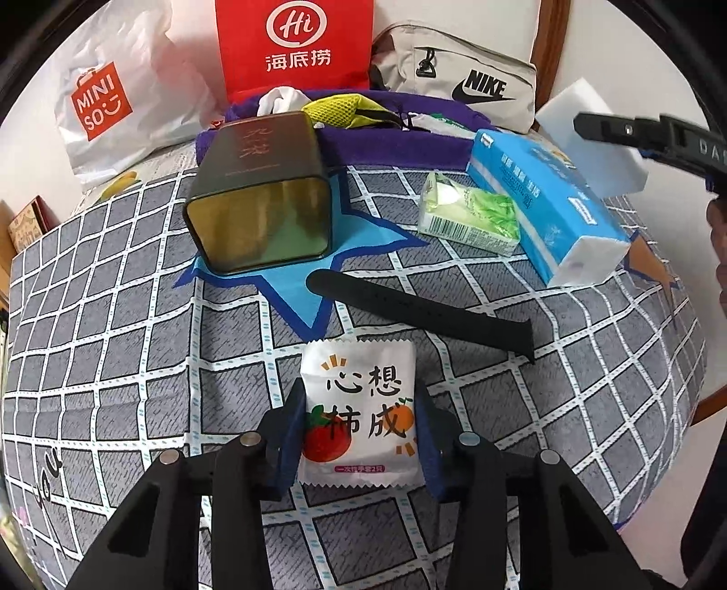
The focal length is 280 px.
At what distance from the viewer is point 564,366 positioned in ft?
0.457

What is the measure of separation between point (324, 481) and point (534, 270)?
197mm

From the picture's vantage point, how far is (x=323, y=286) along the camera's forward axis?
154mm

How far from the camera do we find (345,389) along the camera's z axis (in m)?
0.104

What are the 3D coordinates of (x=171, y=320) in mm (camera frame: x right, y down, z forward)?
(-112, 3, 140)

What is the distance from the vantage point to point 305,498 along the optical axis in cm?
10.0

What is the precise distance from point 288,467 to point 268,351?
0.072 metres

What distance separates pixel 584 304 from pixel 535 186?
0.318ft

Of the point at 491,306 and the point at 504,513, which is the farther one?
the point at 491,306

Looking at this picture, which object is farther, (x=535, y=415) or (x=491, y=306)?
(x=491, y=306)

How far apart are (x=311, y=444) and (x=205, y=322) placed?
0.092 metres

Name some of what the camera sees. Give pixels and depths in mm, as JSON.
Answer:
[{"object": "blue tissue pack", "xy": [545, 199], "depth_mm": 151}, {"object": "green tissue packet", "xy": [473, 213], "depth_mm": 178}, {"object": "white sachet", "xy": [359, 409], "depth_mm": 100}, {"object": "dark square tin", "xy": [264, 190], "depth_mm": 122}, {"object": "black watch strap", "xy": [418, 308], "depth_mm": 150}]

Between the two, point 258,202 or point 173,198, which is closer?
point 258,202

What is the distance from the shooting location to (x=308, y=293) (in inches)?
6.21

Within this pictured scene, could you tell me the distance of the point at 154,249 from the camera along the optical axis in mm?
169

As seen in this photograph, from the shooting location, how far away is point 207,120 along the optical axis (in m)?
0.295

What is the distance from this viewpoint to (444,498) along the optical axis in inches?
2.42

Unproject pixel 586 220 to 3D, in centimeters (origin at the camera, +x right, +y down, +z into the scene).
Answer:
(15.5, -6.5, 13.5)
